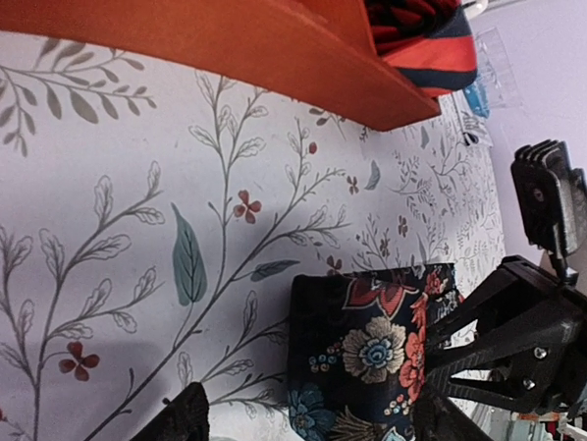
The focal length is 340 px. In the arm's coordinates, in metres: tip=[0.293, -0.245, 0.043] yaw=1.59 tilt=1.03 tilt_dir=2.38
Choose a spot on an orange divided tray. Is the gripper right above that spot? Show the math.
Orange divided tray: pixel (304, 49)
Going straight down, the gripper lands at: (232, 378)
Offset right in the picture ≈ -0.001 m
Offset up in the picture ≈ 0.127 m
Picture right, in the arm's axes = (cos(yaw), sin(yaw)) = (cos(1.59), sin(1.59)) = (-0.019, 1.000)
Picture up, in the arm's axes = (-sin(yaw), cos(yaw)) = (-1.000, -0.019)
Move = offset right × picture right + offset up × picture up = -0.001 × (-0.019, 1.000) + 0.127 × (-1.000, -0.019) = (-0.127, -0.003) m
New position = tip + move = (0.293, -0.245) + (-0.127, -0.003) = (0.166, -0.248) m
Length of the move = √((-0.127)² + (-0.003)²) = 0.127 m
Lined up (within 0.02 m)? 0.127 ≥ 0.02, so no
